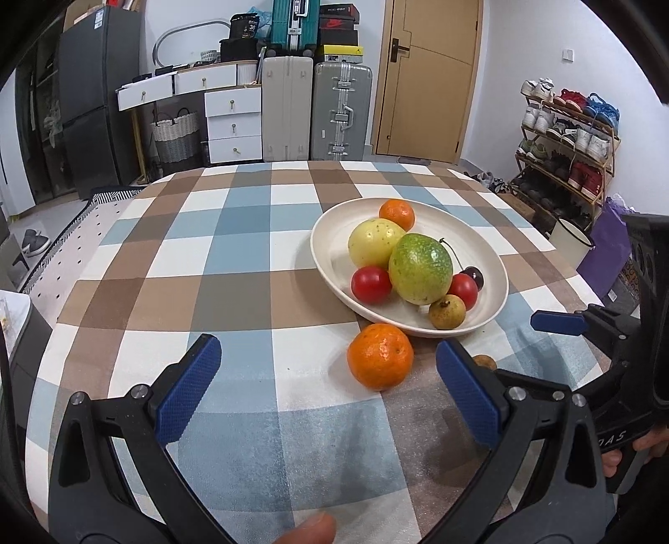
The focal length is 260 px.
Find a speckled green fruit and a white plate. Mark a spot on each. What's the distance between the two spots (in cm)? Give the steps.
Speckled green fruit: at (419, 267), depth ≈ 16.5 cm
White plate: at (330, 233), depth ≈ 26.4 cm
Gap in the image plane ≈ 6.7 cm
Depth gap = 26.4 − 16.5 = 9.9 cm
Total distance = √(gap in the image plane² + depth gap²) = √(6.7² + 9.9²) = 12.0 cm
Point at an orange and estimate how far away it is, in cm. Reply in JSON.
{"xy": [379, 355], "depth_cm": 13.7}
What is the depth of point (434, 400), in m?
0.146
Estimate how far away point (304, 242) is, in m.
0.272
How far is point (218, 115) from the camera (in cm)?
125.9
